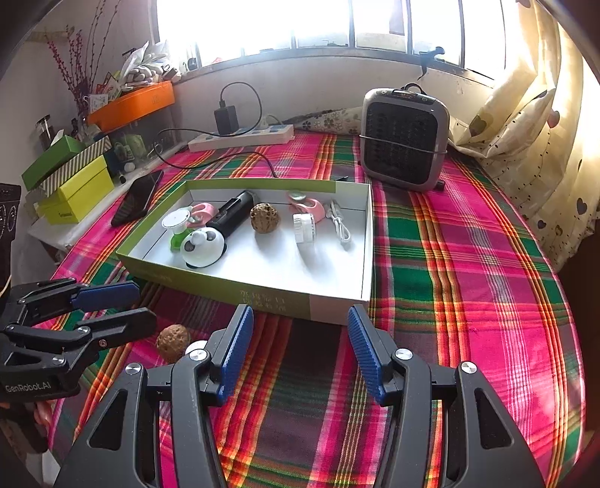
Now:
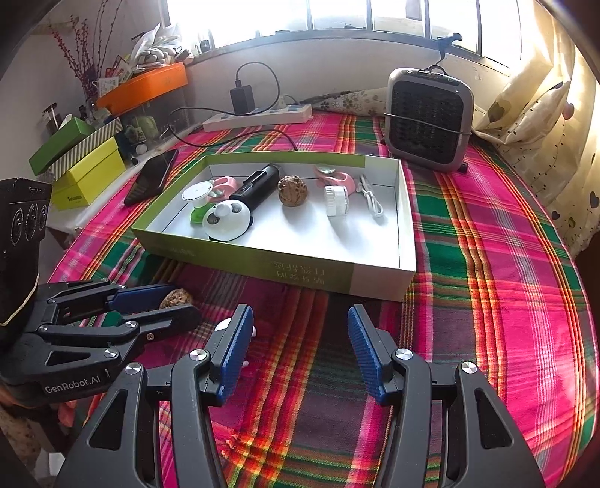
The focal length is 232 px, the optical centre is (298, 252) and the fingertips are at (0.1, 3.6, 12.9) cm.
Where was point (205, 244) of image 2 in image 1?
[180, 272]
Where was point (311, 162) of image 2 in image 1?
[283, 189]
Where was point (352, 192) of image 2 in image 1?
[321, 218]
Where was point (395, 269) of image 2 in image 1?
[349, 299]
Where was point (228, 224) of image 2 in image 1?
[203, 251]
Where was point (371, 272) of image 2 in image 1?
[326, 301]
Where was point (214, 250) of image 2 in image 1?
[188, 278]
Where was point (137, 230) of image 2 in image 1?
[120, 255]
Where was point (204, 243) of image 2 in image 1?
[180, 271]
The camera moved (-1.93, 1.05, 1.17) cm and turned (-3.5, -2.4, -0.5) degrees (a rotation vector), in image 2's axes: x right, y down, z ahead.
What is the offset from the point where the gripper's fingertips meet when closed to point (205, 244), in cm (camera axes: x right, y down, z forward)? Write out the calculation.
In image 1: (180, 272)
Lens distortion: too large to triangulate
Estimated depth ≈ 15.7 cm
Right of the camera ≈ -6.7 cm
Down from the camera ≈ -0.5 cm
From the fingertips = (right, down, depth) − fingertips = (-6.7, -0.5, 15.7) − (0.1, 3.6, 12.9) = (-6.8, -4.1, 2.8) cm
Is that point where the fingertips would close? no
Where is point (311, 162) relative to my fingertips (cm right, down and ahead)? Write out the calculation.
In image 1: (283, 189)
Lens distortion: small
Corrected for the turn = (283, 189) rotated by (3.5, 2.4, 0.5) degrees = (293, 174)
Disparity in x = 293 − 311 = -18 px
Pixels from centre = 293 − 298 = -5 px
Depth = (focal length × move right − pixels from centre × move ahead) ÷ disparity = (232 × (-1.93) − (-5) × 1.17) ÷ (-18) = (-447.76 − (-5.85)) ÷ (-18) = -441.91 ÷ (-18) = 24.6 cm
Right of the camera ≈ 1.4 cm
Down from the camera ≈ -10.0 cm
From the fingertips = (right, down, depth) − fingertips = (1.4, -10.0, 24.6) − (0.1, 3.6, 12.9) = (1.3, -13.6, 11.7) cm
Is that point where the fingertips would close? no
